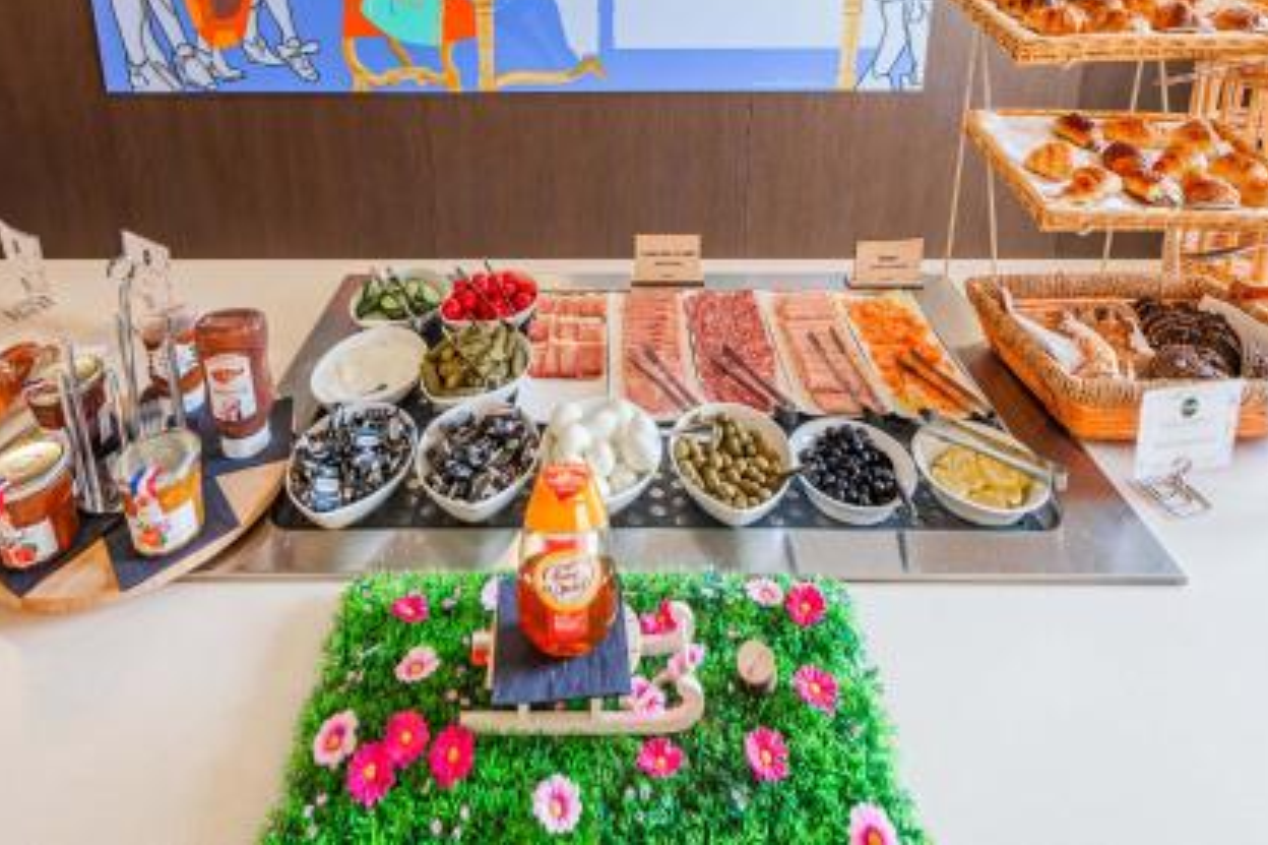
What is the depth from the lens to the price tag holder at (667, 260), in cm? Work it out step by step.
Opposite edges: (632, 260), (703, 260)
True size across the view ≈ 12.9 cm
Size in the image = 703 − 632 = 71 px
Focal length ≈ 1020 px
Depth = focal length × true size / size in the image = 1020 × 12.9 / 71 = 185.3 cm
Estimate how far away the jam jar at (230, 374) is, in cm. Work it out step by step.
Opposite edges: (230, 308), (242, 459)
True size across the view ≈ 19.8 cm
Size in the image = √((242 − 230)² + (459 − 308)²) = 151 px
Depth = focal length × true size / size in the image = 1020 × 19.8 / 151 = 133.7 cm
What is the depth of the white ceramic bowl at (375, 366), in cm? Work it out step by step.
Opposite edges: (310, 372), (423, 360)
True size across the view ≈ 17.5 cm
Size in the image = √((423 − 310)² + (372 − 360)²) = 114 px
Depth = focal length × true size / size in the image = 1020 × 17.5 / 114 = 156.6 cm
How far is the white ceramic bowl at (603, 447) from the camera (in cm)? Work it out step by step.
Opposite edges: (555, 409), (653, 481)
True size across the view ≈ 15.0 cm
Size in the image = √((653 − 555)² + (481 − 409)²) = 122 px
Depth = focal length × true size / size in the image = 1020 × 15.0 / 122 = 125.4 cm
